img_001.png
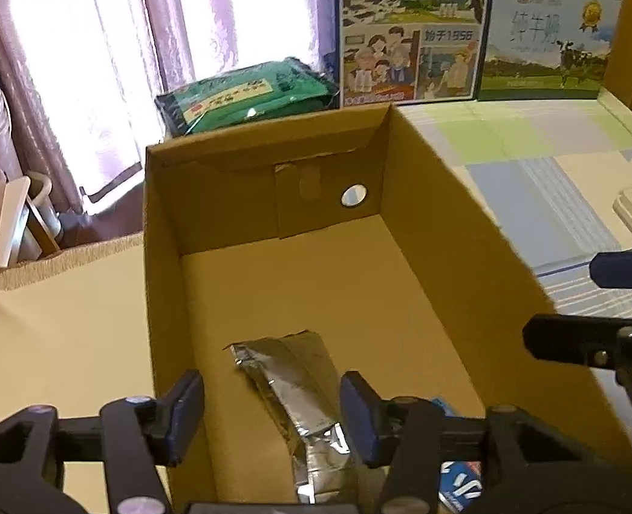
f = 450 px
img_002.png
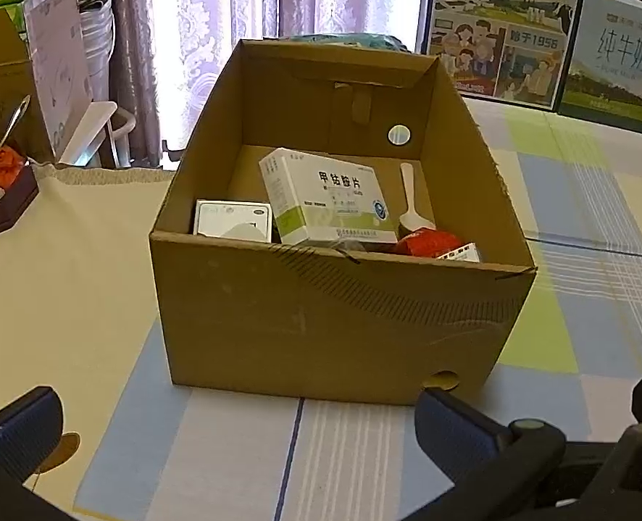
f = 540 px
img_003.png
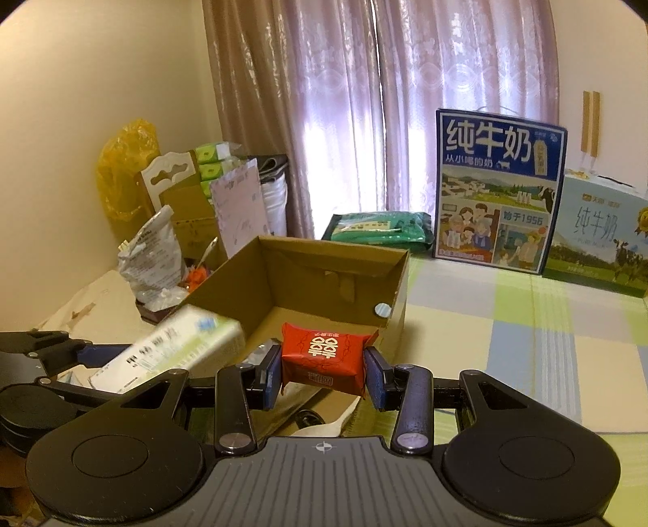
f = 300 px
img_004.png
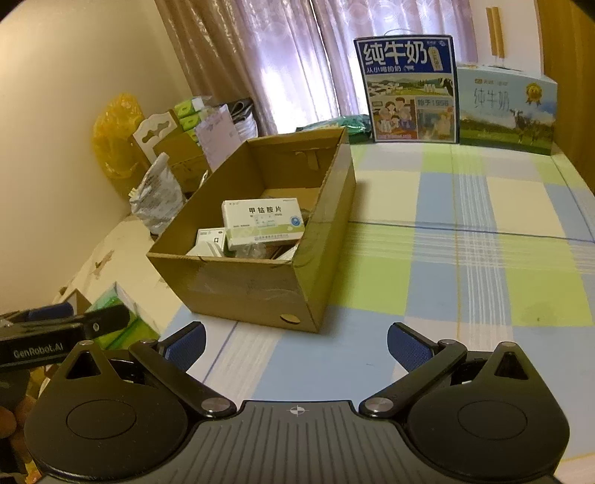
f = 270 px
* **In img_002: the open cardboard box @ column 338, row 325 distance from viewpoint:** 0.311m
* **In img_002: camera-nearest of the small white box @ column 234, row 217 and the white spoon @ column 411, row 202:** the small white box
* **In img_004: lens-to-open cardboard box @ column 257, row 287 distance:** 0.298m
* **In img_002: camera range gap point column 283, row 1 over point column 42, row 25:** 0.558m
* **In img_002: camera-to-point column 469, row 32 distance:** 0.708m
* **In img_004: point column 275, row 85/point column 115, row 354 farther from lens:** point column 275, row 85
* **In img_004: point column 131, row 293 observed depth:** 0.965m
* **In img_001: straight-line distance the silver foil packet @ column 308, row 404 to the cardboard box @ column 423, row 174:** 0.196m
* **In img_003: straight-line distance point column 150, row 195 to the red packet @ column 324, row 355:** 1.317m
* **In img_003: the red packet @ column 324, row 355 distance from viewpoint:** 0.133m
